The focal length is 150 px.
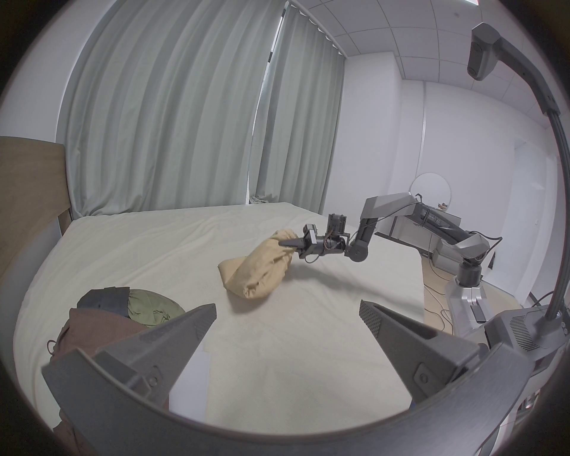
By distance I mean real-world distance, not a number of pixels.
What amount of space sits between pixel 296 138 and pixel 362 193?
1.18 meters

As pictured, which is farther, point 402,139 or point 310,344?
point 402,139

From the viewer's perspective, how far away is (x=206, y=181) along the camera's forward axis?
3.746ft

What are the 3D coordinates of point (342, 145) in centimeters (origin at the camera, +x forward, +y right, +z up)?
(201.7, 84.5, 122.3)

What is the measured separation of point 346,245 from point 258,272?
278 mm

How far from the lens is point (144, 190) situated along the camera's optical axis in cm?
80.8

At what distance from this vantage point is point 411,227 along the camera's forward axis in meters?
2.12

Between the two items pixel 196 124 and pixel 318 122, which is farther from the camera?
pixel 318 122

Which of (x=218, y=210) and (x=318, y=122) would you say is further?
(x=318, y=122)

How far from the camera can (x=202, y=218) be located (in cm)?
89.4

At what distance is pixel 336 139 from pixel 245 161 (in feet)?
5.01

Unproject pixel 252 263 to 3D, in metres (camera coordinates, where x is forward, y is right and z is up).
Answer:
(0.364, -0.078, -0.084)

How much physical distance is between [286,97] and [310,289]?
5.607 feet

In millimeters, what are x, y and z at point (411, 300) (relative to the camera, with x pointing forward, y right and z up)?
(432, 466, -266)

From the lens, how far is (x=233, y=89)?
3.087 feet

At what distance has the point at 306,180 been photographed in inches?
77.86

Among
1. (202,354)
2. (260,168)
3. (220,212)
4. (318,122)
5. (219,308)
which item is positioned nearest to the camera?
(202,354)

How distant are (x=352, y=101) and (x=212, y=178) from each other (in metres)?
2.26

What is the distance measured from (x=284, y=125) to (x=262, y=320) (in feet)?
5.44

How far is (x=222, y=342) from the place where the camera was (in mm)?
254

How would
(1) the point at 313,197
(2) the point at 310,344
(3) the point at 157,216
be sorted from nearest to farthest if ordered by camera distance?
(2) the point at 310,344 < (3) the point at 157,216 < (1) the point at 313,197

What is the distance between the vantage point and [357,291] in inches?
18.57

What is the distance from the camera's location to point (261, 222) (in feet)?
3.27
